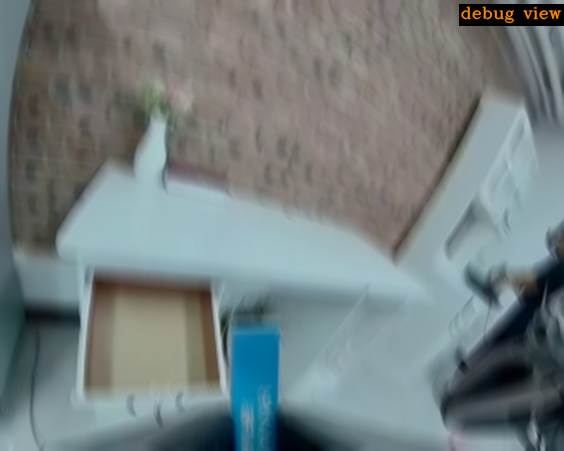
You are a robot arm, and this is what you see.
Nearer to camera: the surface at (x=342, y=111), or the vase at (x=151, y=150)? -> The vase at (x=151, y=150).
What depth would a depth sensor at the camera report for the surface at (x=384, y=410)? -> 49.9 inches or so.
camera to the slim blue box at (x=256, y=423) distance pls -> 3.4 inches.
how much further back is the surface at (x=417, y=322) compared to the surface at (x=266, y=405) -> Approximately 59.2 inches.
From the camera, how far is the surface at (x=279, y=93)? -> It's 41.9 inches away.
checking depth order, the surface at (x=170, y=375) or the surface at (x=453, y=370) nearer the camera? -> The nearer one is the surface at (x=170, y=375).
